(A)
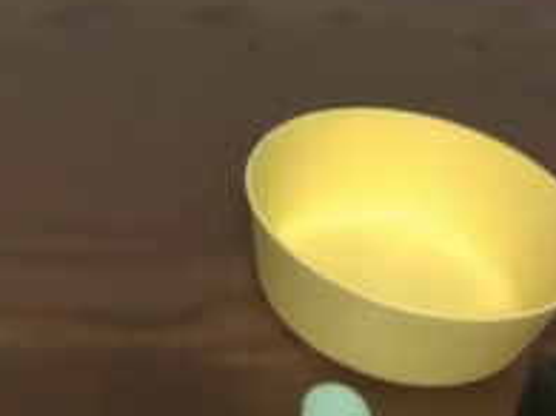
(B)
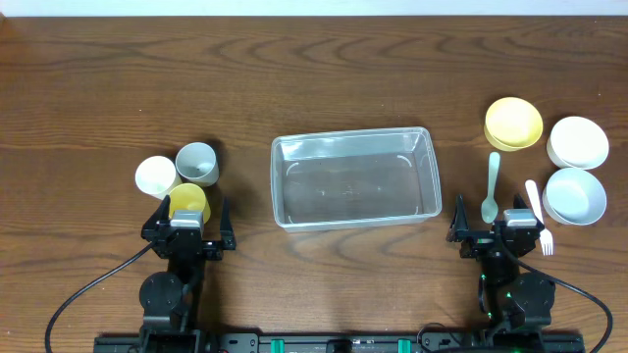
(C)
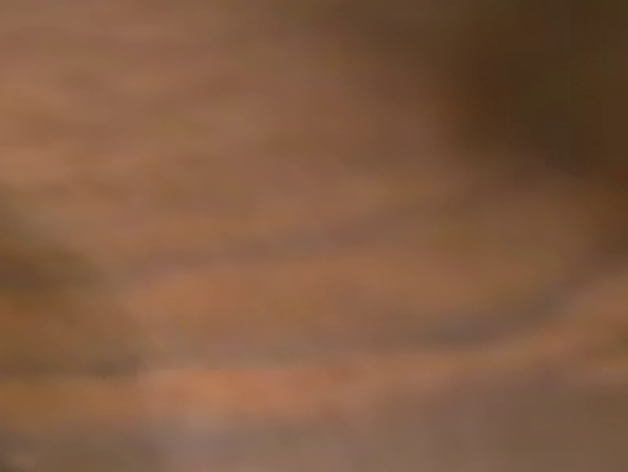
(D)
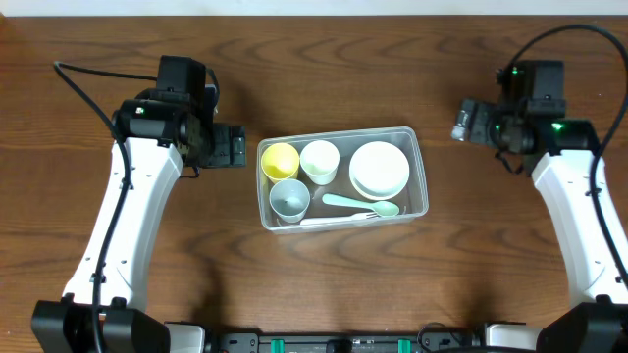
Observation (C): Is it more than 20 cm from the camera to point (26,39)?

yes

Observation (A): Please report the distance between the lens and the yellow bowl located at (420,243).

about 40.9 cm

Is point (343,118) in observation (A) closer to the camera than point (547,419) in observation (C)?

no

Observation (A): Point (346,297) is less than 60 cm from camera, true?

yes

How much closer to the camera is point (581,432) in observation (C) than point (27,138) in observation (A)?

15.7 cm

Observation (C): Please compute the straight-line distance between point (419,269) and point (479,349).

about 2.6 cm

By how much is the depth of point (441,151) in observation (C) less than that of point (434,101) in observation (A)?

22.8 cm

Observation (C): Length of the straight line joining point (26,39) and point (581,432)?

about 18.8 cm

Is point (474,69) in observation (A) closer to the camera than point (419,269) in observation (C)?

no

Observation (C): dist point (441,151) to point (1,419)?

about 14.0 cm

